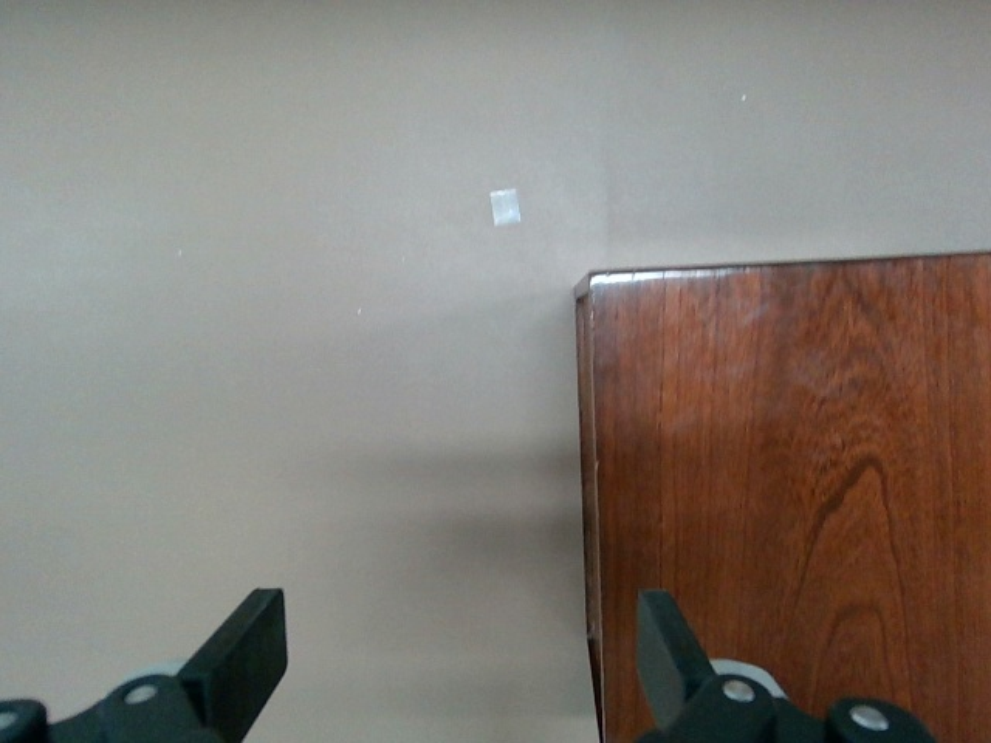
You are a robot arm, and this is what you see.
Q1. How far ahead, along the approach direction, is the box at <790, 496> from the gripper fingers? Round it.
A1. 0.18 meters

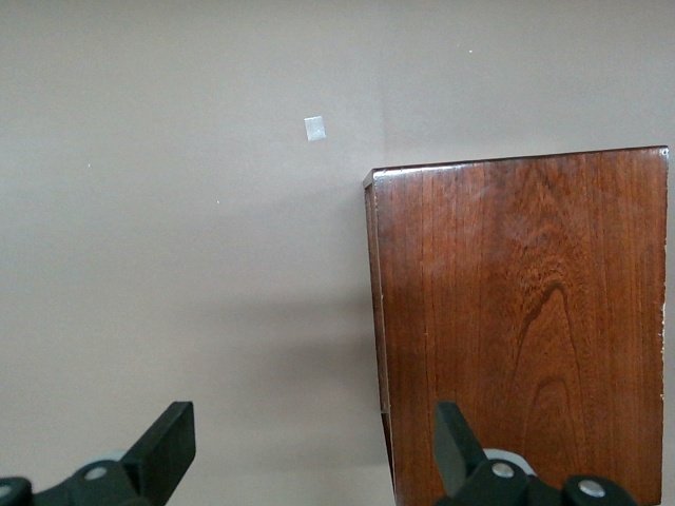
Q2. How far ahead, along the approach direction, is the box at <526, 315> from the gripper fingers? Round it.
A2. 0.21 meters

